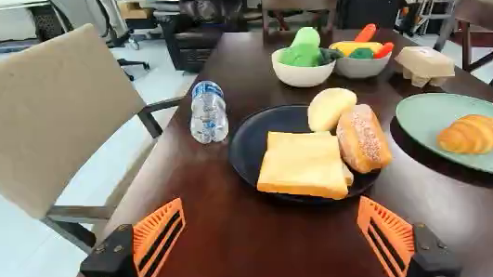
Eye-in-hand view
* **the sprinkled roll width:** 6.2 cm
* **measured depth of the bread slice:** 30.1 cm
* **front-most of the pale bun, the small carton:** The pale bun
